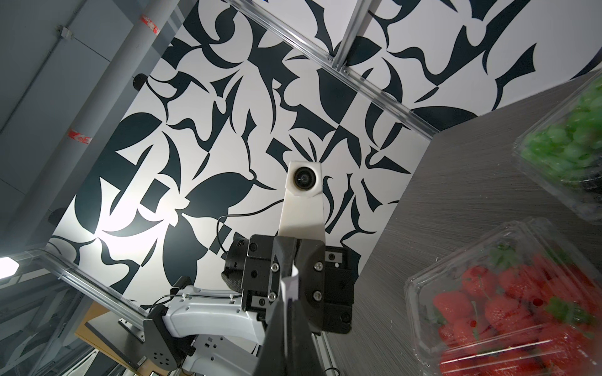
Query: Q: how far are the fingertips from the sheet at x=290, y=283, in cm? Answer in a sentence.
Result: The gap from the gripper tips to the sheet at x=290, y=283 is around 1.1 centimetres.
